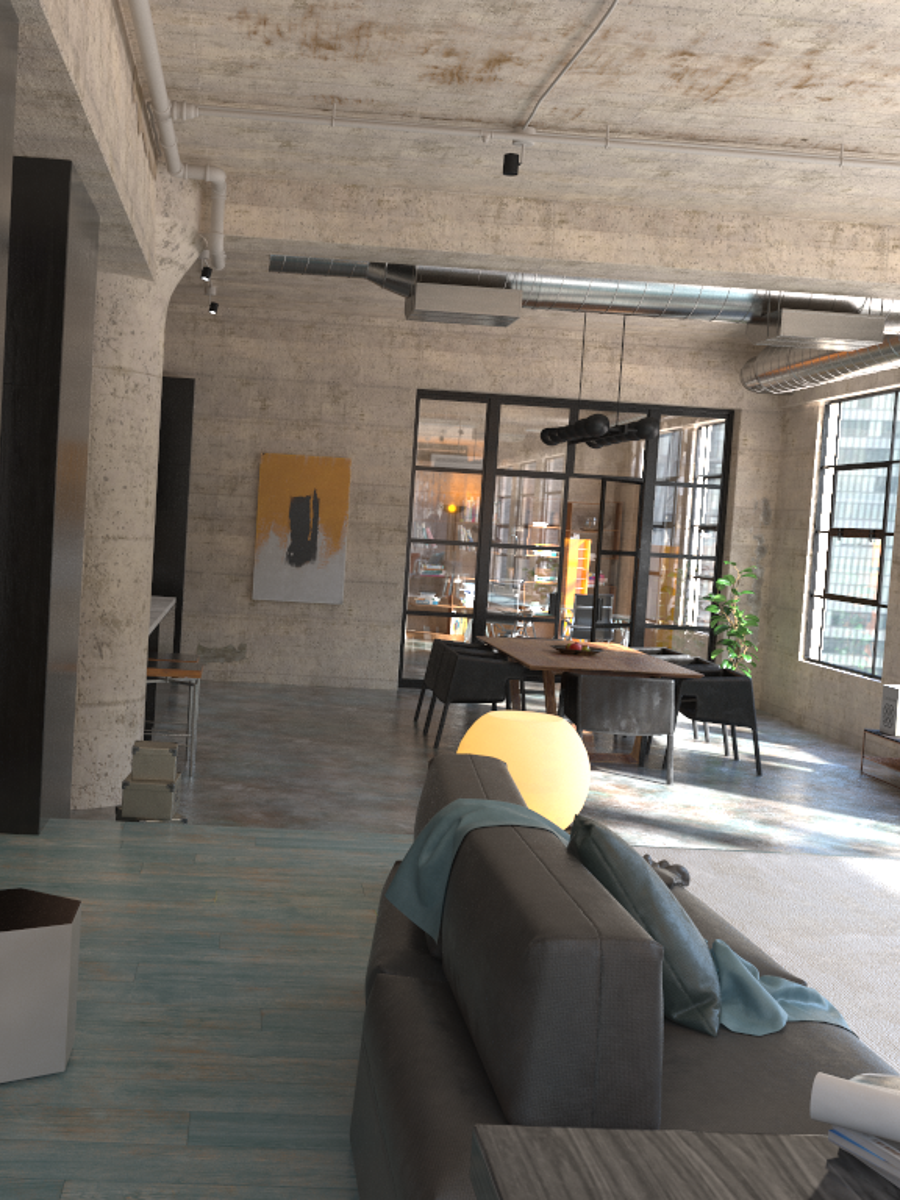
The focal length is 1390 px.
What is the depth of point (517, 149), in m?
6.581
